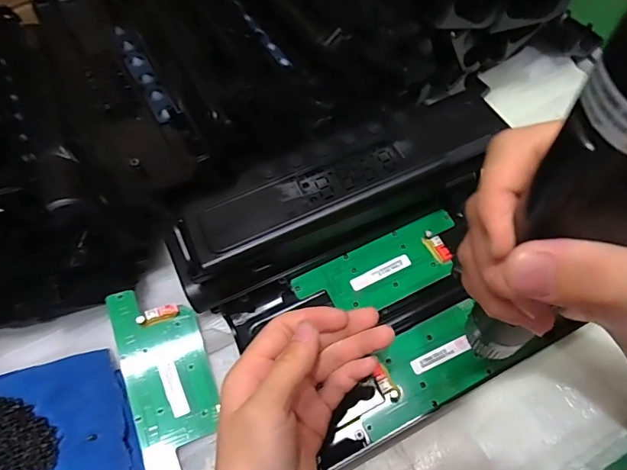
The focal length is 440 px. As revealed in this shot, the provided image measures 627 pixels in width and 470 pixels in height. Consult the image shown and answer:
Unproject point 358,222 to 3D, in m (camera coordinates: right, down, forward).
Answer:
(0.035, -0.009, 0.324)

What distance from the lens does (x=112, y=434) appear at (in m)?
0.297

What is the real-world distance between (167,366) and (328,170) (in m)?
0.180

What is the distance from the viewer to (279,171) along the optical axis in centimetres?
32.8

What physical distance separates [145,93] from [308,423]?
0.287m

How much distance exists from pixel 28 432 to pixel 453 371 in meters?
0.288

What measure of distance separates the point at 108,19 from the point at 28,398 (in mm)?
323

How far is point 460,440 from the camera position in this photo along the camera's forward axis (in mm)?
268

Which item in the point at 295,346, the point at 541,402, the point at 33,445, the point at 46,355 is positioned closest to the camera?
the point at 295,346

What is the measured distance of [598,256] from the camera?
0.385 feet

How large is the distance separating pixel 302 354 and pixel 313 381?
0.043m

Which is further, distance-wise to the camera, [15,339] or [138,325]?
[15,339]

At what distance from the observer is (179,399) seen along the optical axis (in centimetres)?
30.4

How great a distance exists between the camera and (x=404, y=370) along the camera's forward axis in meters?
0.287

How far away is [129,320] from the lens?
32.4 cm

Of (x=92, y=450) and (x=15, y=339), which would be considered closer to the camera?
(x=92, y=450)

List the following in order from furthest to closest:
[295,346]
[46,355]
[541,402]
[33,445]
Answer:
[46,355] > [33,445] > [541,402] > [295,346]

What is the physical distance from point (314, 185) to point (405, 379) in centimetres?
14.9

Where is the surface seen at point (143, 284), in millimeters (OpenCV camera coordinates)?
(-135, 41, 363)

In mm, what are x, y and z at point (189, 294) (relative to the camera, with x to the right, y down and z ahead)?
(-88, 44, 323)

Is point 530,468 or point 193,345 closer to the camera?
point 530,468

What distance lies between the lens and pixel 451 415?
0.276 metres

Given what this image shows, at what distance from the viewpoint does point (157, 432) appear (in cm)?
29.3
